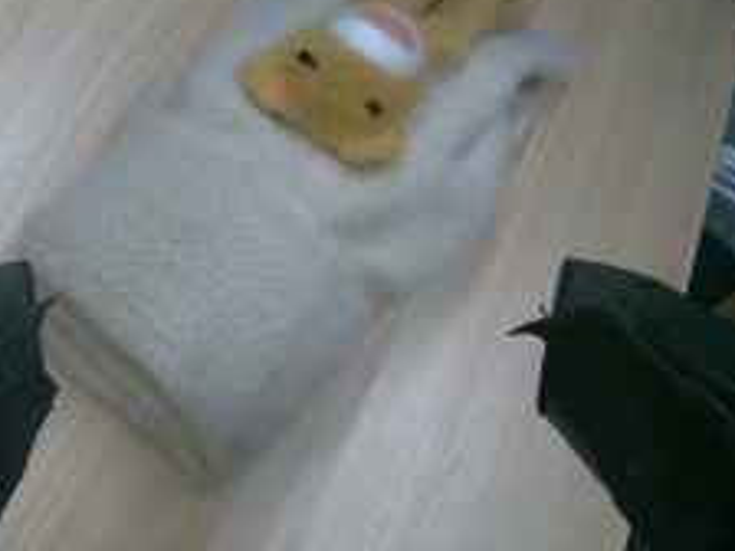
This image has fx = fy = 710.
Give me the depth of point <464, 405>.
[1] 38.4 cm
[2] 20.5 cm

[2]

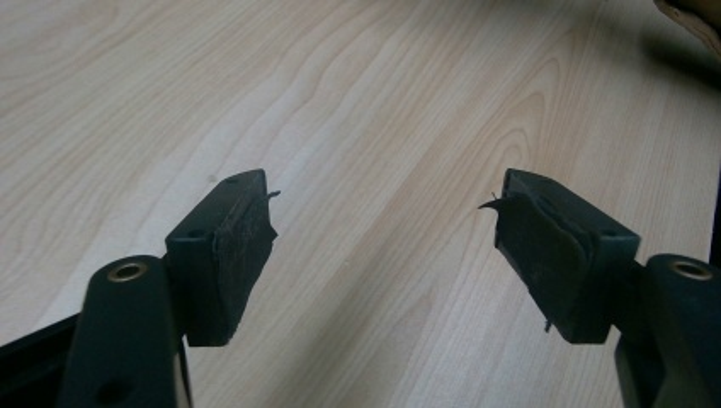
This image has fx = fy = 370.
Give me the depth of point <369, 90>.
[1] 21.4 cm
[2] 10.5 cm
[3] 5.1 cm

[1]

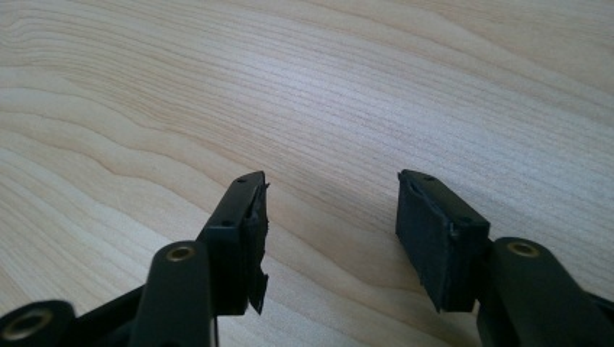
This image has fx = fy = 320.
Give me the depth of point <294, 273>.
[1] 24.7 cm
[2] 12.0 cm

[2]

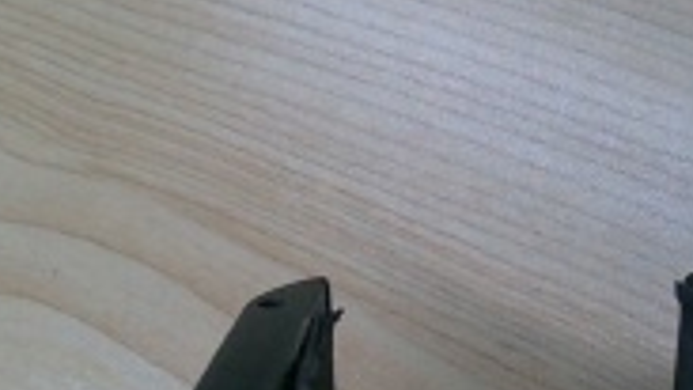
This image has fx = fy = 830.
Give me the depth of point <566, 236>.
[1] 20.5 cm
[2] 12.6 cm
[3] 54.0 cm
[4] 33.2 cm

[2]

